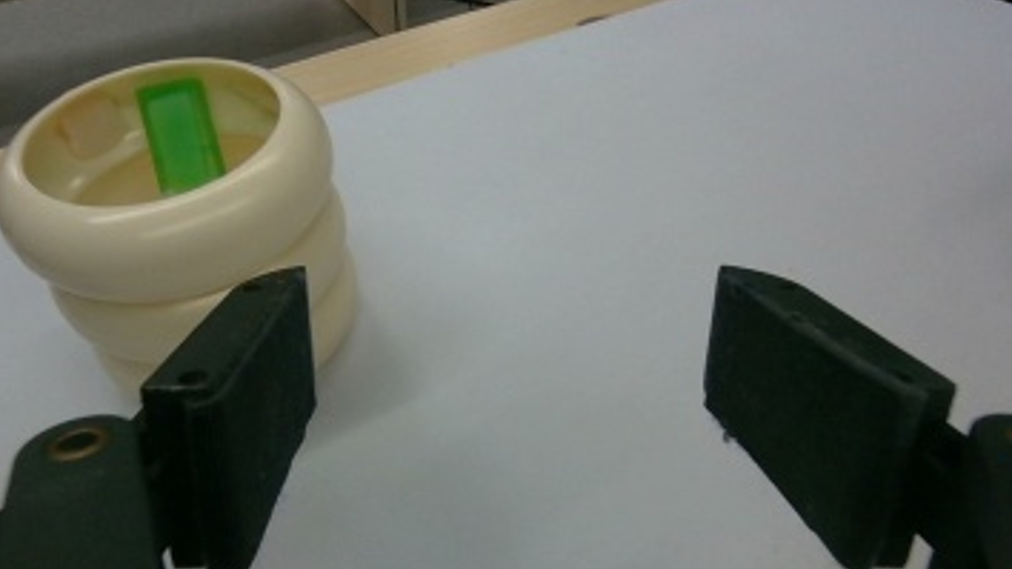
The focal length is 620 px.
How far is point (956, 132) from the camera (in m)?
0.363
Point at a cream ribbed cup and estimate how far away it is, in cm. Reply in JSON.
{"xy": [175, 227], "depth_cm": 17.2}
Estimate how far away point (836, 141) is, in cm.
35.7
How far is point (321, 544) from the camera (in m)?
0.202
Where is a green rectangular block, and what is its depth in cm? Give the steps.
Pixel: (178, 130)
Edge pixels: (149, 143), (213, 127)
Span in pixels = sqrt((213 - 149)^2 + (143 - 127)^2) = 66 px
Real span ≈ 2.3 cm
Distance = focal length * real span / span in pixels = 620 * 2.3 / 66 = 21.6 cm
